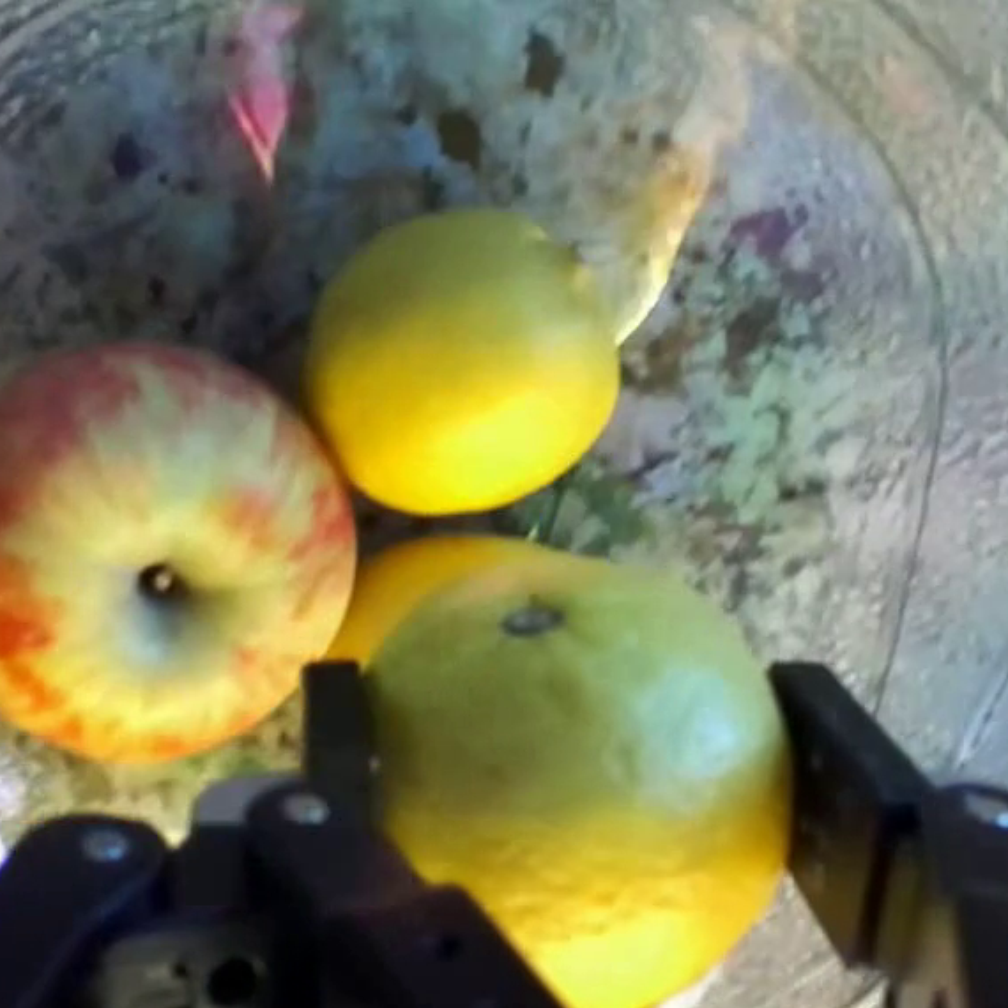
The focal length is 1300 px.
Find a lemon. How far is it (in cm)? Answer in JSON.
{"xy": [464, 342], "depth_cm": 24.0}
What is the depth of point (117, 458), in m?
0.219
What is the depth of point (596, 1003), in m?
0.148
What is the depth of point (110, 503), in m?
0.220
